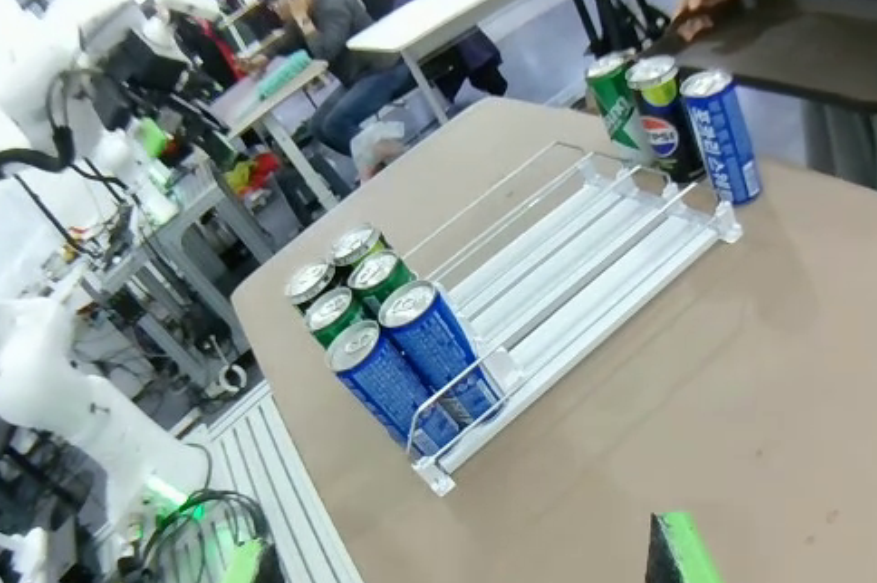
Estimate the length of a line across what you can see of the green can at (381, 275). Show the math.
Actual size ~ 4.9 cm
Opposite edges: (357, 297), (399, 260)
Size in pixels = sqrt((399 - 357)**2 + (297 - 260)**2) = 56 px
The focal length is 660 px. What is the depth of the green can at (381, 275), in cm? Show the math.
Depth = focal length * actual size / size in pixels = 660 * 4.9 / 56 = 57.8 cm
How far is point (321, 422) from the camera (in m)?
0.705
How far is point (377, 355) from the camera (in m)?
0.496
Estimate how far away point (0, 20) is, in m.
2.475
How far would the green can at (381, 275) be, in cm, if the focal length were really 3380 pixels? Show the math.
Depth = focal length * actual size / size in pixels = 3380 * 4.9 / 56 = 295.8 cm
